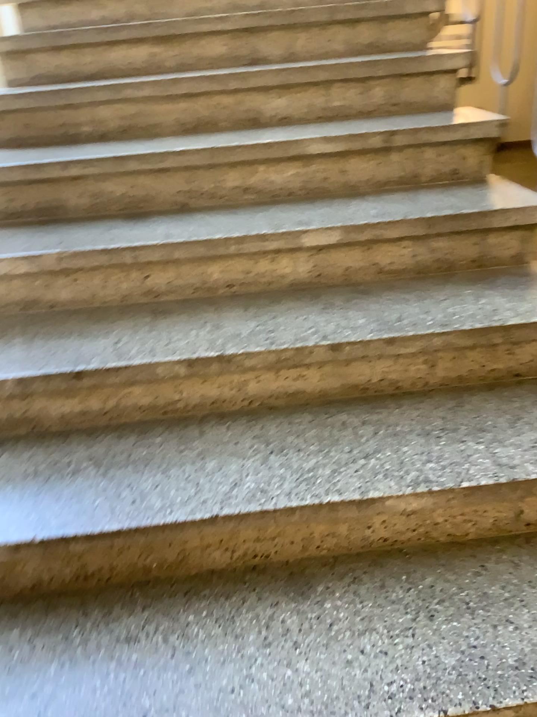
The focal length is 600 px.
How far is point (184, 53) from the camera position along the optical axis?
6.95ft

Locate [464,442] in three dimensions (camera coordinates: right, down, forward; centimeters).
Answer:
(39, 18, 119)

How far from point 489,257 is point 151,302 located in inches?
35.6

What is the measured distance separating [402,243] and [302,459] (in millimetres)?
667

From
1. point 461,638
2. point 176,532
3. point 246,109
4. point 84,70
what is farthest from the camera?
point 84,70

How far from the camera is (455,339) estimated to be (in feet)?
4.34

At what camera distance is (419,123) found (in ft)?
5.62

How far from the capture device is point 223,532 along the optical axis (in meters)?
1.14

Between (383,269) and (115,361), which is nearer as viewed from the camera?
(115,361)

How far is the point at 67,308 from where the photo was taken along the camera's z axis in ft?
5.08

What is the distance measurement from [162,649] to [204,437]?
0.42 m

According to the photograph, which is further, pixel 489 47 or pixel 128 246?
pixel 489 47

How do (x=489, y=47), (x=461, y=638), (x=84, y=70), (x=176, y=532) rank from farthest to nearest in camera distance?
(x=84, y=70)
(x=489, y=47)
(x=176, y=532)
(x=461, y=638)

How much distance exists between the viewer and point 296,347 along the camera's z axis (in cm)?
128

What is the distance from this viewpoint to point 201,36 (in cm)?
213

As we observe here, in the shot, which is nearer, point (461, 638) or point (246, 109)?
point (461, 638)

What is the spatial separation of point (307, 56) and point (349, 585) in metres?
1.77

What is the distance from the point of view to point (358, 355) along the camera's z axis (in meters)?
1.32

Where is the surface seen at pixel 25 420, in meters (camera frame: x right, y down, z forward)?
(-0.55, 0.16, 1.35)

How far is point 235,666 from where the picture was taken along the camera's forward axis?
3.19 ft

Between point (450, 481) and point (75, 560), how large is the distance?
72 cm

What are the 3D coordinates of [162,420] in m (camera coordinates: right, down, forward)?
(-0.24, 0.16, 1.35)

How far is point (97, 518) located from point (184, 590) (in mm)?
217
